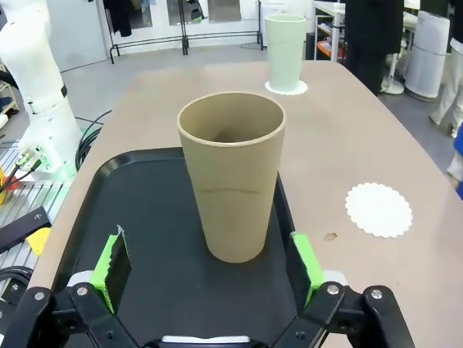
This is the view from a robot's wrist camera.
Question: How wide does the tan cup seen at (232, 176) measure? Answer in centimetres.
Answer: 7.1

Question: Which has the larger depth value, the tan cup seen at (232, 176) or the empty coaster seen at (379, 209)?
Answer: empty coaster

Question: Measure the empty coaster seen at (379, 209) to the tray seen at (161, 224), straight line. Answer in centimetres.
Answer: 27.8

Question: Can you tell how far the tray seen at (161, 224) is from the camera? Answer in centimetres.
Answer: 34.9

